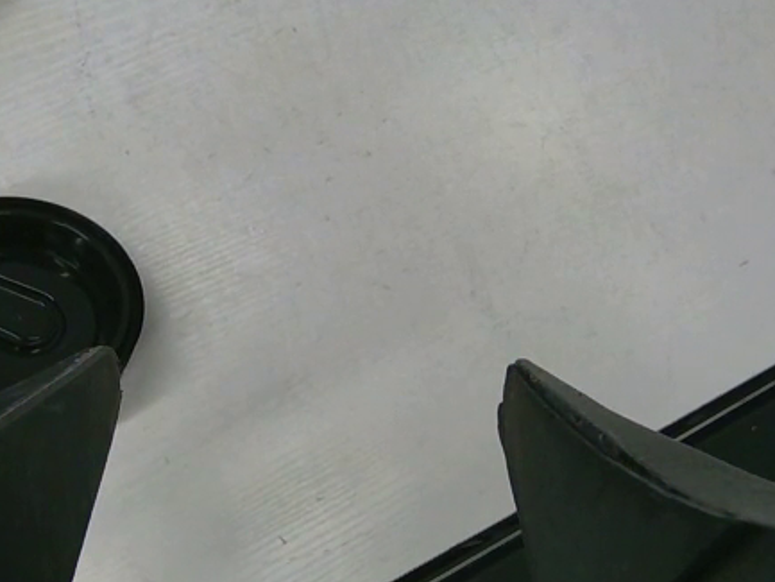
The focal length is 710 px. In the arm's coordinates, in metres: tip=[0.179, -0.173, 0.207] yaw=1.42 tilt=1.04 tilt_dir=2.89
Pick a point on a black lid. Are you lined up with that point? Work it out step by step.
Black lid: pixel (2, 285)
Where the gripper would land if lowered straight down: (257, 384)
Gap right in the picture ≈ -0.103 m
Gap up in the picture ≈ 0.036 m
Picture right, in the arm's axes = (cos(yaw), sin(yaw)) = (cos(1.42), sin(1.42)) = (0.150, 0.989)
Picture up, in the arm's axes = (-sin(yaw), cos(yaw)) = (-0.989, 0.150)
Move = gap right × picture right + gap up × picture up = -0.103 × (0.150, 0.989) + 0.036 × (-0.989, 0.150) = (-0.051, -0.096) m
New position = tip + move = (0.179, -0.173) + (-0.051, -0.096) = (0.128, -0.269) m
Distance to move = √((-0.051)² + (-0.096)²) = 0.109 m
Lined up (within 0.02 m)? 0.109 ≥ 0.02, so no
